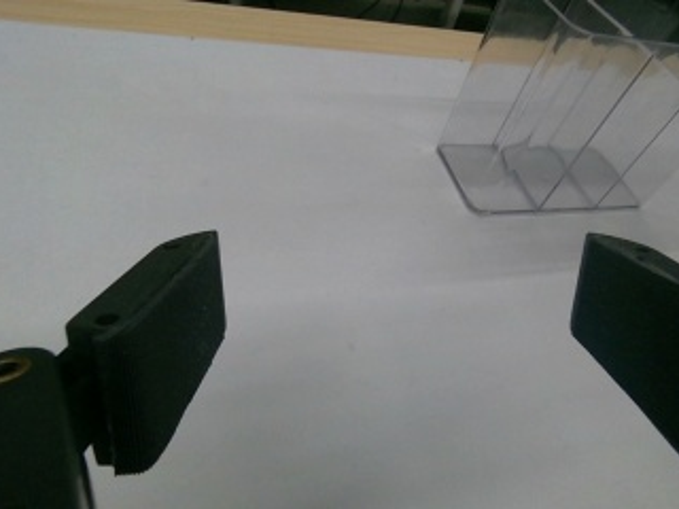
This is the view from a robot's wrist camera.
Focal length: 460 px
The spot at pixel 124,126 sits 23.6 centimeters from the camera.
Ranking the spot at pixel 525,104 and the spot at pixel 289,26 by depth, the farther comes out as the spot at pixel 289,26.
The spot at pixel 183,308 appears at a camera distance of 8.6 centimeters.
Looking through the camera, the spot at pixel 363,474 is about 15.1 centimeters away.
From the spot at pixel 183,308 to the spot at pixel 525,104 it is 17.9 centimeters.
The spot at pixel 283,92 and the spot at pixel 658,49 sit about 19.5 centimeters from each other.
The distance from the spot at pixel 289,26 to the spot at pixel 124,126 is 19.7 centimeters.
The picture puts the spot at pixel 283,92 at a depth of 28.2 centimeters.
